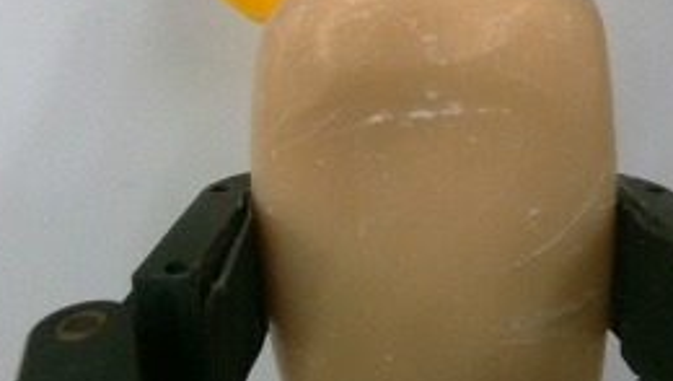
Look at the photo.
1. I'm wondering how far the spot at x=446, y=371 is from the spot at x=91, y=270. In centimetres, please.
15 centimetres
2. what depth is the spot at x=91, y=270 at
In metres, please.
0.20 metres
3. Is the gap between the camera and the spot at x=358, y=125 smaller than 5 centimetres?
no
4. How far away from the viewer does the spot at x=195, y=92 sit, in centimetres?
20 centimetres
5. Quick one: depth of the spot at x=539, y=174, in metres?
0.07 metres
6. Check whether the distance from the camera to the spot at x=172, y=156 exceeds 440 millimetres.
no
